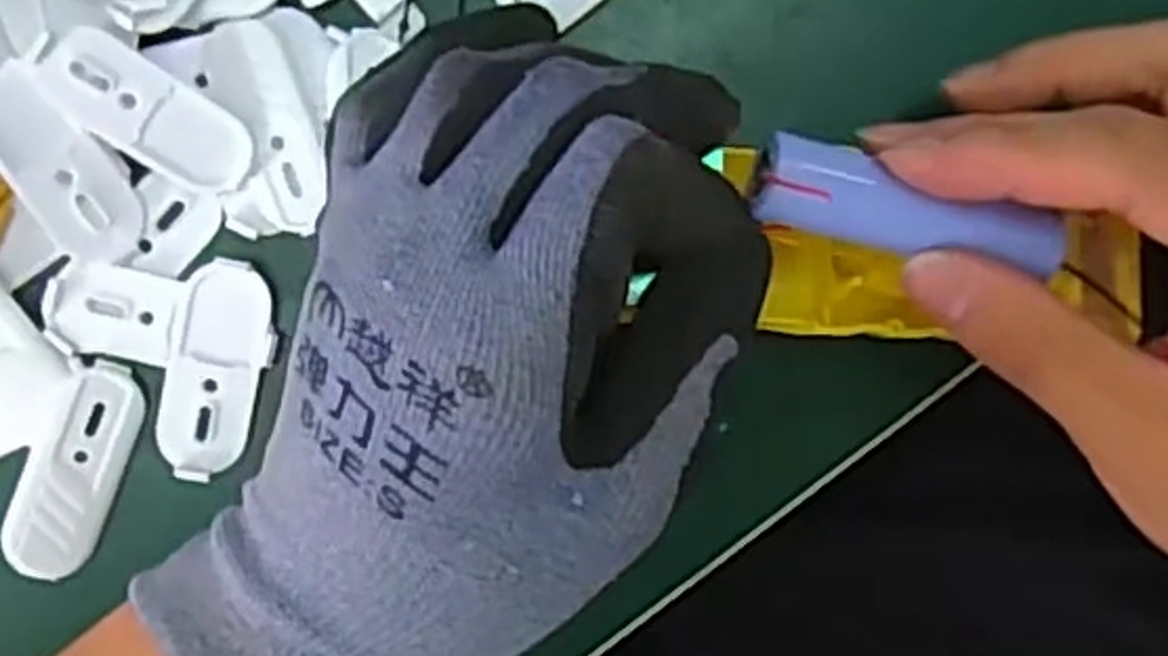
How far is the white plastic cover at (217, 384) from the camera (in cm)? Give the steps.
Edges: (244, 263), (189, 482)
Real span ≈ 5.1 cm
Apparent span = sqrt((244 - 189)^2 + (482 - 263)^2) = 226 px
Focal length ≈ 1230 px
Distance = focal length * real span / apparent span = 1230 * 5.1 / 226 = 27.8 cm
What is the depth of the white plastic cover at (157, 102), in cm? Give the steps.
Edges: (47, 49), (246, 178)
Real span ≈ 5.2 cm
Apparent span = sqrt((246 - 47)^2 + (178 - 49)^2) = 237 px
Distance = focal length * real span / apparent span = 1230 * 5.2 / 237 = 27.0 cm
